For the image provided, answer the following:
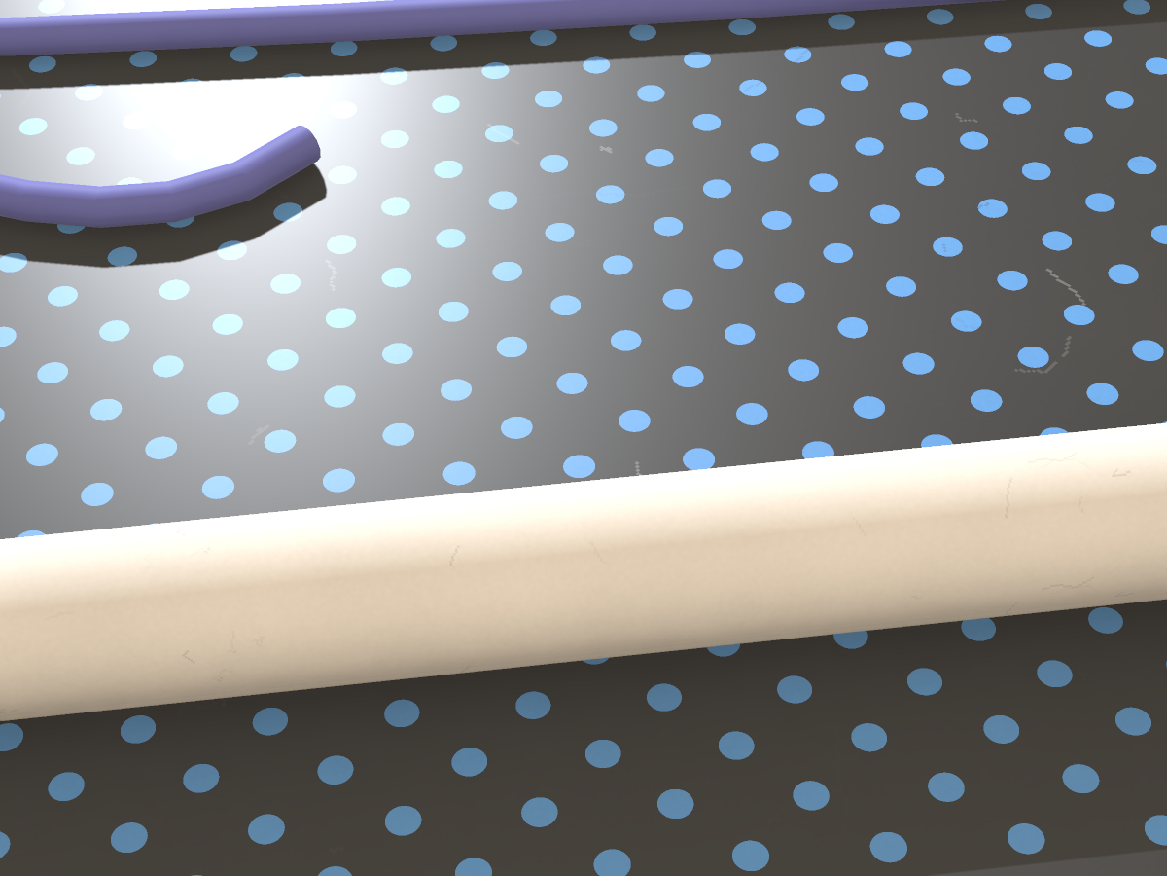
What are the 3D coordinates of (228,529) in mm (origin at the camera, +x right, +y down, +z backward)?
(-48, 12, -336)

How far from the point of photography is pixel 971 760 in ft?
1.108

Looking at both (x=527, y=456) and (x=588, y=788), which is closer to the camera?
(x=588, y=788)

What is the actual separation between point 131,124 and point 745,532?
161 mm

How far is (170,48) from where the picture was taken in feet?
1.488

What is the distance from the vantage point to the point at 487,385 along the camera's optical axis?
1.283ft

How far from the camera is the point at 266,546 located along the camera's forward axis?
0.334 m

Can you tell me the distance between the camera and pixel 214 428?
386 millimetres

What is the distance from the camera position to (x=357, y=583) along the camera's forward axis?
331mm

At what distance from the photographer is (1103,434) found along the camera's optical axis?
34.7 cm

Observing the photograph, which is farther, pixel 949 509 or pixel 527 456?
pixel 527 456

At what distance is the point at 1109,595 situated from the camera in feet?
1.129

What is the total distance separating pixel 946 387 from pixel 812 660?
60mm

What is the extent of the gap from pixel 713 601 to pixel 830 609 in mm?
16

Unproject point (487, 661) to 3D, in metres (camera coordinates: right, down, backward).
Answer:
(-0.013, 0.030, -0.339)

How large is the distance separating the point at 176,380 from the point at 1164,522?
0.155 m

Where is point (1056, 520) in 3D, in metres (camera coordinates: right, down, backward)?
(0.064, 0.011, -0.338)

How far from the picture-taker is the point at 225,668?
0.333 m

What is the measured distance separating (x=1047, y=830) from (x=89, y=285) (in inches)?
7.12

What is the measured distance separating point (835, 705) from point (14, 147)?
18.5 centimetres

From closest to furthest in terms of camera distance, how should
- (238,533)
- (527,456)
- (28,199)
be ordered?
1. (238,533)
2. (527,456)
3. (28,199)

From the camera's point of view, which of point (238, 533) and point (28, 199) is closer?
point (238, 533)

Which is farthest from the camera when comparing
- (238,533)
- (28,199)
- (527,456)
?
(28,199)
